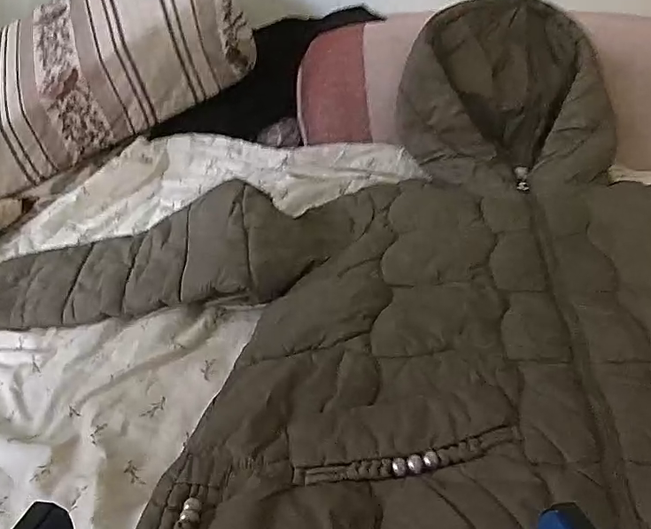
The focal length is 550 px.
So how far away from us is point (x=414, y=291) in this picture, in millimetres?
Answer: I'd say 448 mm.
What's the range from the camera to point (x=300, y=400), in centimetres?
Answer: Depth: 35.0 cm.
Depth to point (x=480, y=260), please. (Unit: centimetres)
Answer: It's roughly 48.3 cm from the lens.
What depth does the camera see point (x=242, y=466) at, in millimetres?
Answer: It's about 308 mm away.
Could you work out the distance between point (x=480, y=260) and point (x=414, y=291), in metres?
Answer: roughly 0.081 m
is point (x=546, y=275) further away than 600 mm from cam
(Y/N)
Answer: N
